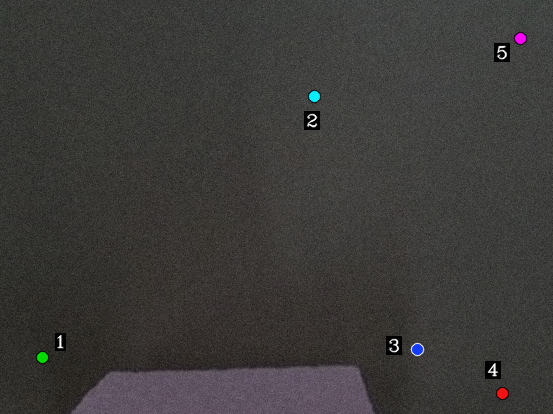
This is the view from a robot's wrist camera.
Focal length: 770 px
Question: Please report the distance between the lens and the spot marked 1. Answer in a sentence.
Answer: In this image, the depth of the spot marked 1 is roughly 18.8 cm.

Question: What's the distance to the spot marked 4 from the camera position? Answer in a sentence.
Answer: Along the camera's viewing axis, the spot marked 4 is 18.5 cm out.

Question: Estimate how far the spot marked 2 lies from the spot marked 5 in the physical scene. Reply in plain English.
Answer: Straight-line distance, the spot marked 5 to the spot marked 2: 5.0 cm.

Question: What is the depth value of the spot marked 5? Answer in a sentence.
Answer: The depth of the spot marked 5 is 18.6 cm.

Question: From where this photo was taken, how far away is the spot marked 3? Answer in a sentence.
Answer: The picture puts the spot marked 3 at a depth of 18.6 cm.

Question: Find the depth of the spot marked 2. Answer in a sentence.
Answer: The range from the camera to the spot marked 2 is 18.7 cm.

